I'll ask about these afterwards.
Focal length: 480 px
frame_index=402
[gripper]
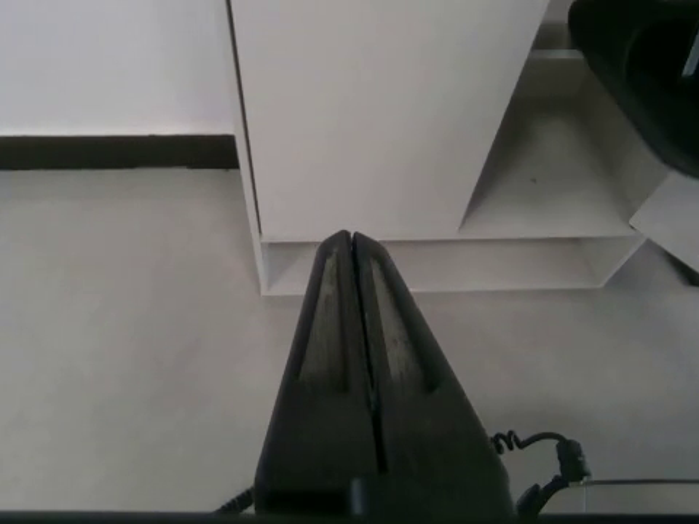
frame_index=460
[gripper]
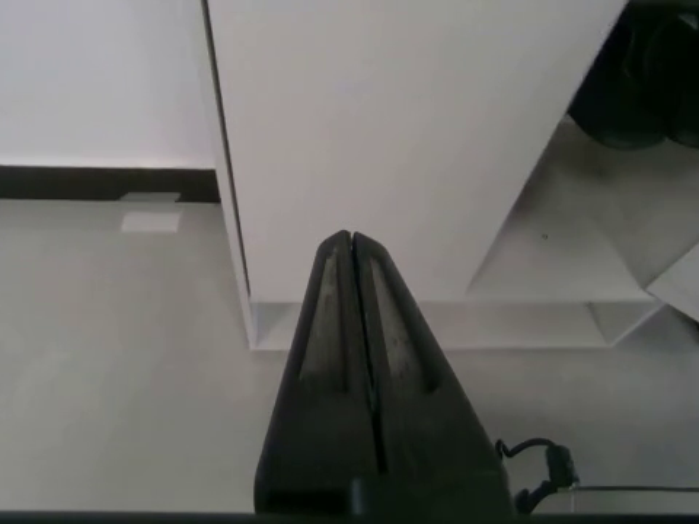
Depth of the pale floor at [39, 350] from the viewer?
Roughly 0.469 meters

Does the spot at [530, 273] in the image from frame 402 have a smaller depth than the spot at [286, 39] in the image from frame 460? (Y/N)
N

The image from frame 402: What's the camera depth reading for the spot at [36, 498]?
Roughly 0.406 meters

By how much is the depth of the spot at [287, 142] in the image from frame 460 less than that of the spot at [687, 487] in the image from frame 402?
0.215 meters

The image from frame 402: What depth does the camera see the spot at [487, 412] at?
Roughly 0.501 meters

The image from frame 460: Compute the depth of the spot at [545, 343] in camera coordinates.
Roughly 0.555 meters

